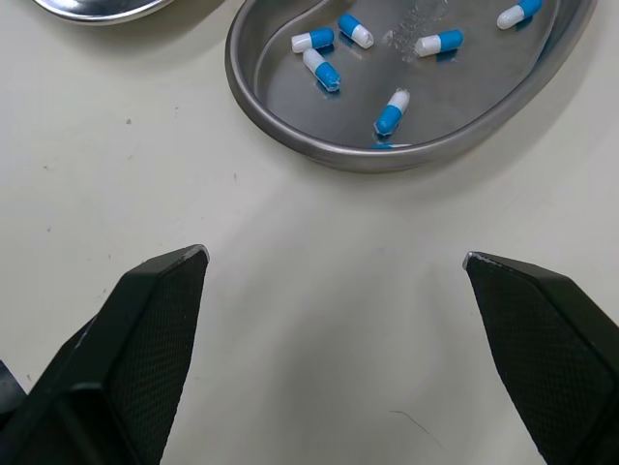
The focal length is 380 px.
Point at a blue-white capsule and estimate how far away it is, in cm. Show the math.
Position in the image: (448, 41)
Edge pixels: (415, 49), (463, 37)
Apparent size = √((463 − 415)² + (49 − 37)²) = 49 px
Real size ≈ 2.0 cm
Distance from the camera = focal length × real size ÷ apparent size = 380 × 2.0 ÷ 49 = 15.5 cm
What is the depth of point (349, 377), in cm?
12.9
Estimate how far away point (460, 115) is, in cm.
15.5
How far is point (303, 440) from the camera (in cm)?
12.4
